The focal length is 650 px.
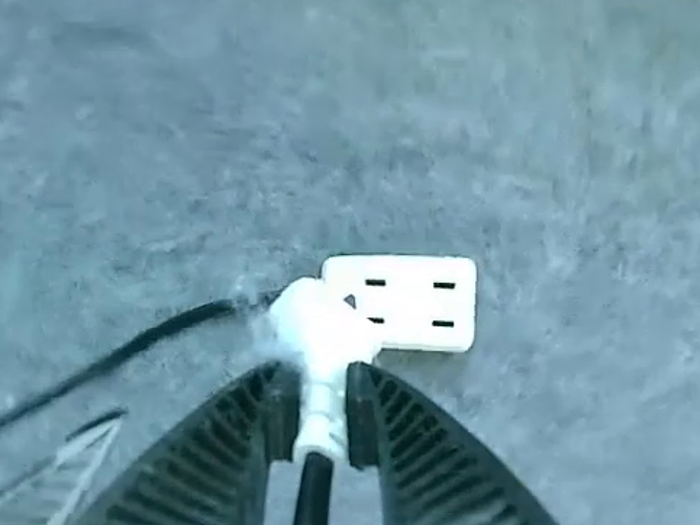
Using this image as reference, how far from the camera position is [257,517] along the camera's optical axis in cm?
9.7

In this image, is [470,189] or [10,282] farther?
[10,282]

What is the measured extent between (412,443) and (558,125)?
0.143 meters

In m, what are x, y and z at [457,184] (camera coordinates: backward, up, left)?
(-0.218, 0.026, -0.036)

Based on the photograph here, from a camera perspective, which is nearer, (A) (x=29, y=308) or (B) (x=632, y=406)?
(B) (x=632, y=406)

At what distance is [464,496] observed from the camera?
91 mm

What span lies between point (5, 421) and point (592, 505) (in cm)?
21.3

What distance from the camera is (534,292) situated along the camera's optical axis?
21.3 centimetres

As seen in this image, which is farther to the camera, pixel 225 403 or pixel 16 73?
pixel 16 73

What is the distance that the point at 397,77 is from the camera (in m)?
0.223

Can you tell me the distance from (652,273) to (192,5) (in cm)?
18.4

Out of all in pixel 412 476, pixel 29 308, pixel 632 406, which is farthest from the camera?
pixel 29 308

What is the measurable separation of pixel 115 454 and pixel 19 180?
109 millimetres

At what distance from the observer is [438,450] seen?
10.2 cm

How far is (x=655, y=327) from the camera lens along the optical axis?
0.205 m

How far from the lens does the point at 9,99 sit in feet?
0.827

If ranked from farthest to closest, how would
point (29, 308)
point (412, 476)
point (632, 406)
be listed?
point (29, 308), point (632, 406), point (412, 476)

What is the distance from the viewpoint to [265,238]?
23.2 centimetres

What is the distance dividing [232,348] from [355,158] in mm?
80

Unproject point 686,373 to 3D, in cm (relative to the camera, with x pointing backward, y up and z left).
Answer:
(-20.3, -3.5, -10.5)

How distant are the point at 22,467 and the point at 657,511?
0.739ft

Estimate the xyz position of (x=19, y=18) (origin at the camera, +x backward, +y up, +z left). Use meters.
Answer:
(-0.252, 0.093, 0.125)

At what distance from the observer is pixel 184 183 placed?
0.238 m
